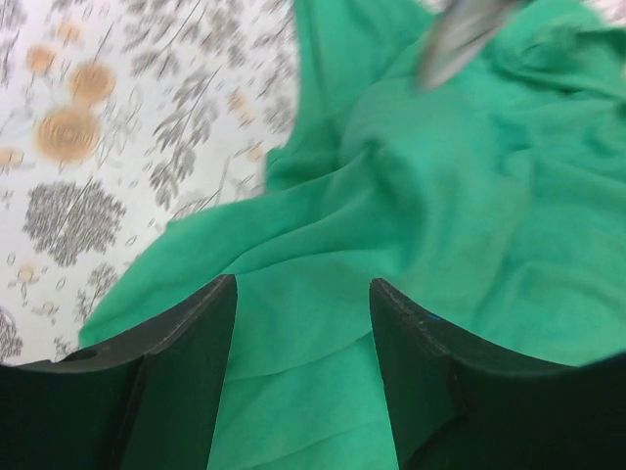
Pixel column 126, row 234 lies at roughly 0.26 m from the camera.
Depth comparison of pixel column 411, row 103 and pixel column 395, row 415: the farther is pixel column 411, row 103.
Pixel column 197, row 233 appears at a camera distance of 0.24 m.
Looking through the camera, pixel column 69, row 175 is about 0.26 m away.
